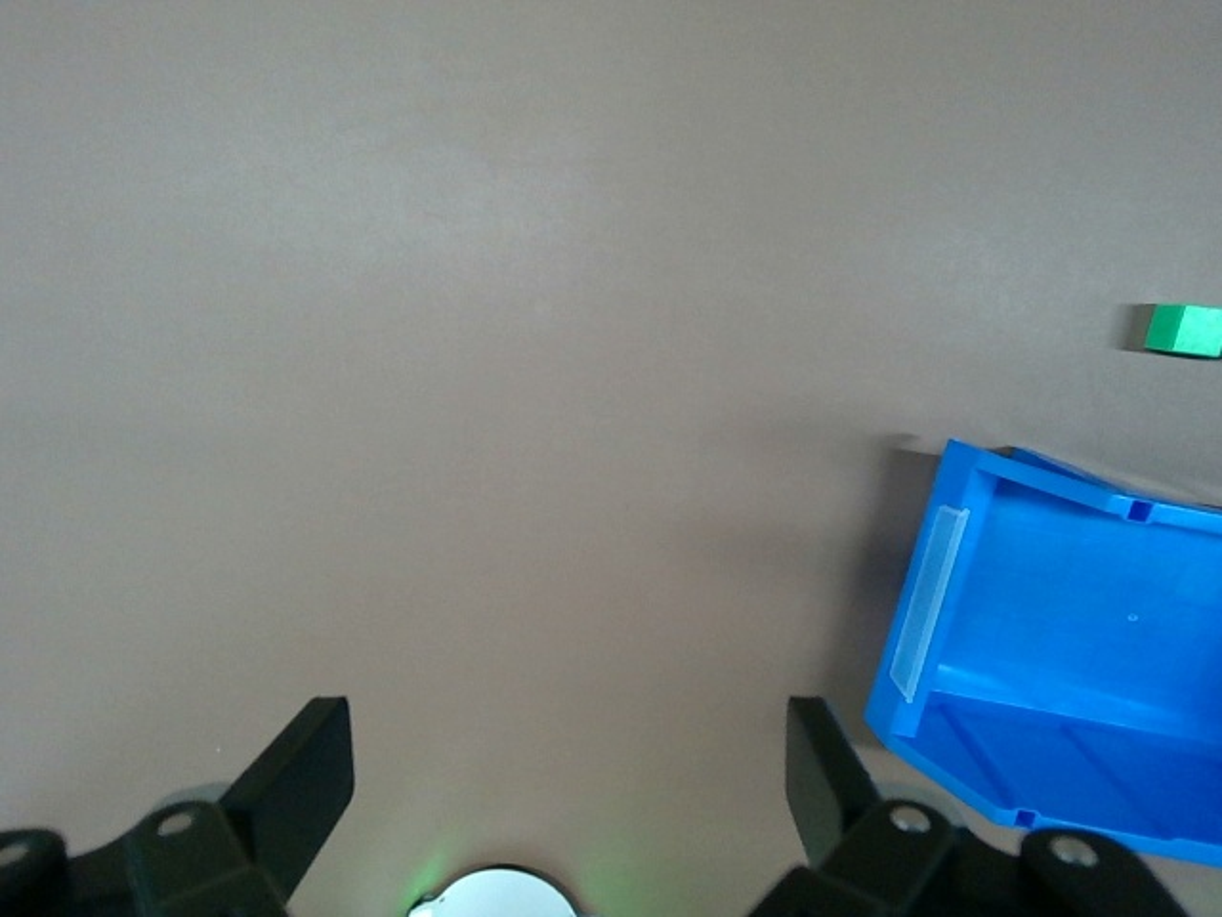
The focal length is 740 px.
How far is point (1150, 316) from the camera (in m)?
0.568
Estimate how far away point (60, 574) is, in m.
0.661
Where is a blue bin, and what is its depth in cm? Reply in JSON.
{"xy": [1051, 679], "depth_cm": 63.2}
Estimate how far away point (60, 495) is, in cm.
64.5
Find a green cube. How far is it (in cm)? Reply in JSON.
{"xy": [1186, 329], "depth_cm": 53.8}
